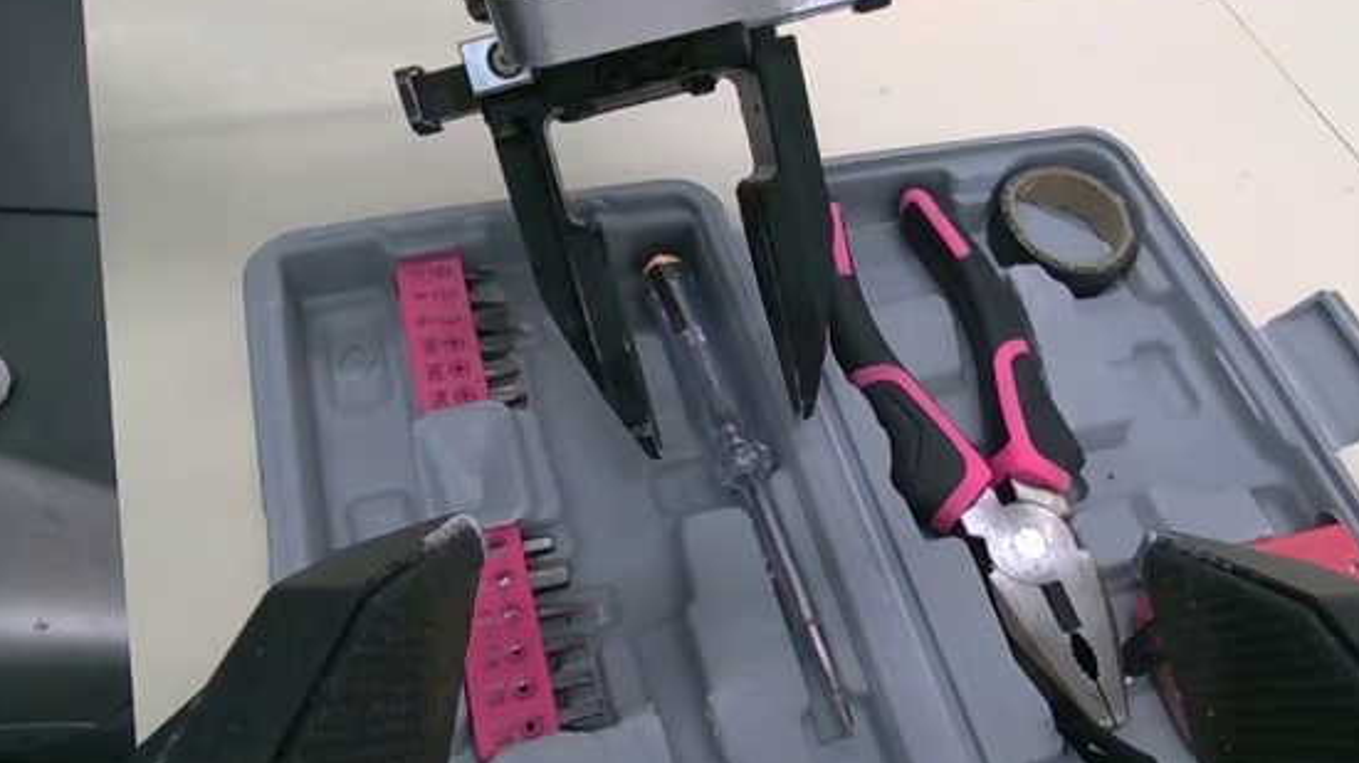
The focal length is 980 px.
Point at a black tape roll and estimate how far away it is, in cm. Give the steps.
Location: (1056, 188)
Opposite edges: (997, 199), (1133, 257)
Span in the image = √((1133 − 997)² + (257 − 199)²) = 148 px
Actual span ≈ 4.1 cm
Depth = focal length × actual span ÷ span in the image = 980 × 4.1 ÷ 148 = 27.1 cm
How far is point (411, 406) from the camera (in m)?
0.22
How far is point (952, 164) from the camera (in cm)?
27.0
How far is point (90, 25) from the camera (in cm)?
28.3
